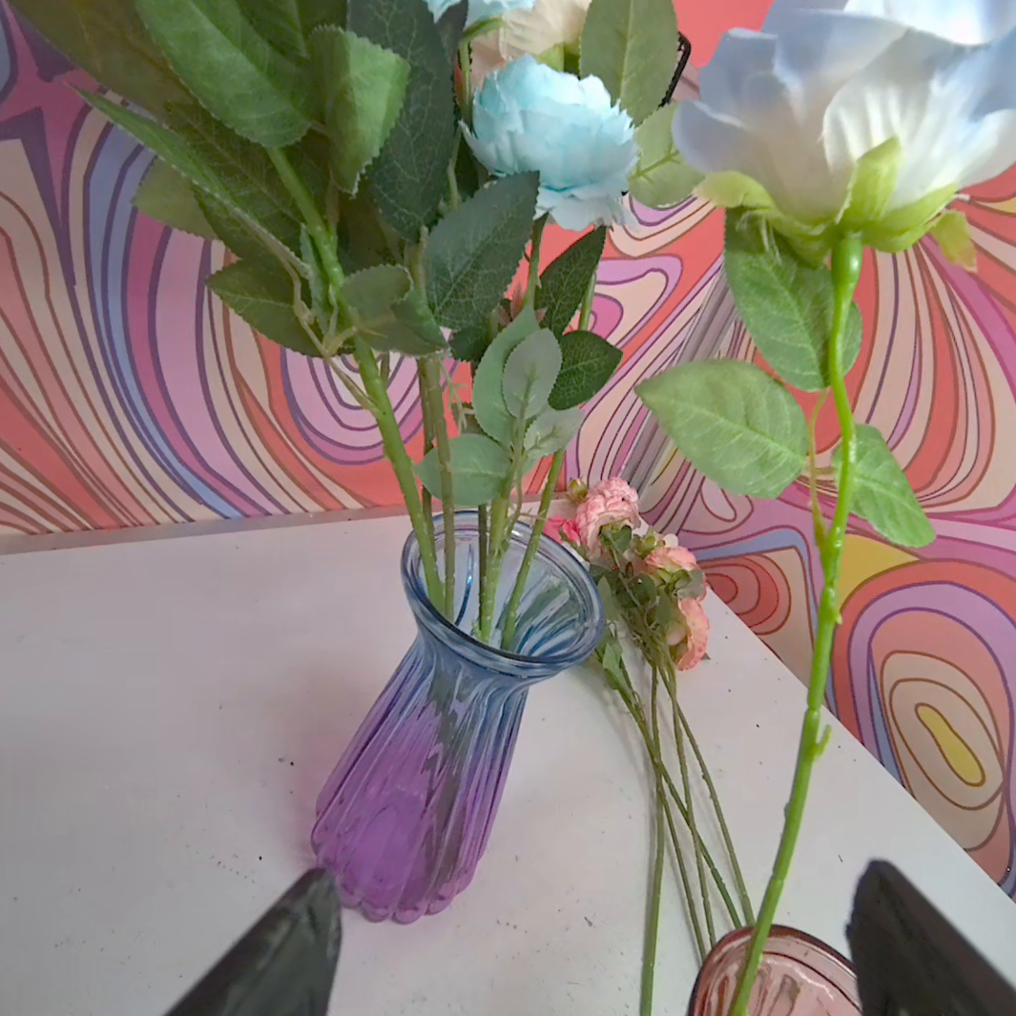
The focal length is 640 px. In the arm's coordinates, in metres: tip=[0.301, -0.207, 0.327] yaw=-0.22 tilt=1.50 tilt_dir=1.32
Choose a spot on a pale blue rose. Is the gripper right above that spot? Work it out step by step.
Pale blue rose: at (549, 125)
Where the gripper would land: below the image
Offset right in the image ≈ -0.048 m
Offset up in the image ≈ 0.195 m
Image right, in the arm's axes = (cos(yaw), sin(yaw)) = (cos(-0.22), sin(-0.22)) = (0.976, -0.218)
Image up, in the arm's axes = (-sin(yaw), cos(yaw)) = (0.218, 0.976)
Move = offset right · image right + offset up · image up = -0.048 · (0.976, -0.218) + 0.195 · (0.218, 0.976) = (-0.004, 0.201) m
Goal = tip + move = (0.301, -0.207) + (-0.004, 0.201) = (0.297, -0.006) m
Distance to move = √((-0.004)² + 0.201²) = 0.201 m
Lined up (within 0.02 m)? 0.201 ≥ 0.02, so no
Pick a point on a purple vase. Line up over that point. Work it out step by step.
Purple vase: at (409, 797)
Where the gripper would land: below the image
Offset right in the image ≈ -0.006 m
Offset up in the image ≈ 0.170 m
Image right, in the arm's axes = (cos(yaw), sin(yaw)) = (cos(-0.22), sin(-0.22)) = (0.976, -0.218)
Image up, in the arm's axes = (-sin(yaw), cos(yaw)) = (0.218, 0.976)
Move = offset right · image right + offset up · image up = -0.006 · (0.976, -0.218) + 0.170 · (0.218, 0.976) = (0.031, 0.167) m
Goal = tip + move = (0.301, -0.207) + (0.031, 0.167) = (0.332, -0.040) m
Distance to move = √(0.031² + 0.167²) = 0.170 m
Lined up already (within 0.02 m)? 0.170 ≥ 0.02, so no
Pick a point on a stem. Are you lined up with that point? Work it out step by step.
Stem: at (848, 256)
Where the gripper would land: below the image
Offset right in the image ≈ 0.042 m
Offset up in the image ≈ 0.137 m
Image right, in the arm's axes = (cos(yaw), sin(yaw)) = (cos(-0.22), sin(-0.22)) = (0.976, -0.218)
Image up, in the arm's axes = (-sin(yaw), cos(yaw)) = (0.218, 0.976)
Move = offset right · image right + offset up · image up = 0.042 · (0.976, -0.218) + 0.137 · (0.218, 0.976) = (0.071, 0.125) m
Goal = tip + move = (0.301, -0.207) + (0.071, 0.125) = (0.372, -0.082) m
Distance to move = √(0.071² + 0.125²) = 0.144 m
Lined up (within 0.02 m)? 0.144 ≥ 0.02, so no
